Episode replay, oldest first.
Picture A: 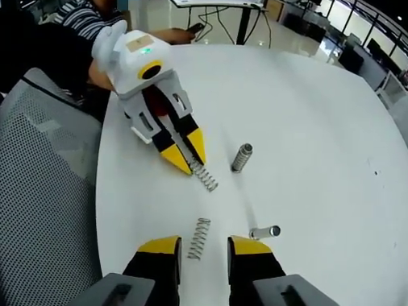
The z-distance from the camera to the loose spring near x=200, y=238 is 18.9 centimeters.
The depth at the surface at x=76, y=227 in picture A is 17.0 centimeters.
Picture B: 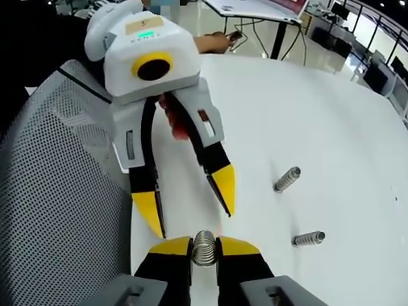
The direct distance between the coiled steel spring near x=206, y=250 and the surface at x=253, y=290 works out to 6.0 centimeters.
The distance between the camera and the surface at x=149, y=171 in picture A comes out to 22.9 centimeters.
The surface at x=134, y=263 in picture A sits 6.9 centimeters from the camera.
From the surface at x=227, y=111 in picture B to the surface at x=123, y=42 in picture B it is 24.7 centimeters.
